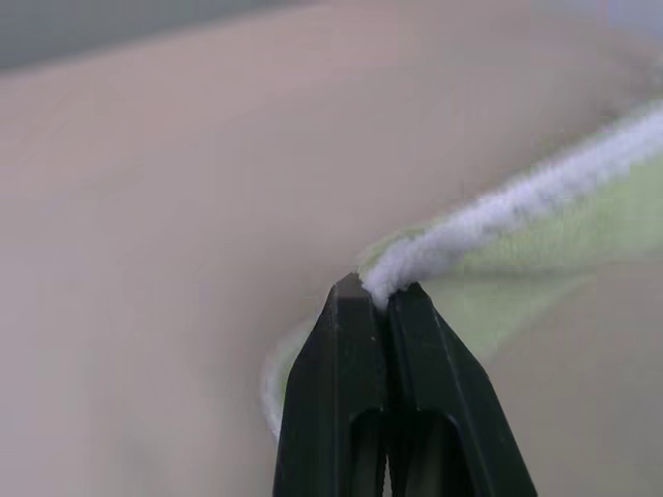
Prompt: Next: the point at (373, 272) or the point at (481, 375), which is closer to the camera?
1) the point at (481, 375)
2) the point at (373, 272)
Response: 1

Prompt: please estimate depth for the point at (348, 358)
1) 41.6 centimeters
2) 22.3 centimeters
3) 12.0 centimeters
4) 6.4 centimeters
Response: 4

Prompt: Quick one: depth of the point at (421, 304)?
1) 7.5 centimeters
2) 4.3 centimeters
3) 2.4 centimeters
Response: 1

Prompt: Camera distance of the point at (471, 381)?
1) 9.8 centimeters
2) 6.3 centimeters
Response: 2

Prompt: What distance is the point at (354, 375) from the camera at?
1) 12.3 centimeters
2) 3.1 centimeters
3) 1.5 centimeters
4) 6.2 centimeters
Response: 4

Prompt: the depth at the point at (517, 478)?
1) 5.3 centimeters
2) 3.2 centimeters
Response: 1

Prompt: Kindly provide the distance between the point at (481, 375) and the point at (354, 375).
1) 3.2 centimeters
2) 2.1 centimeters
Response: 2

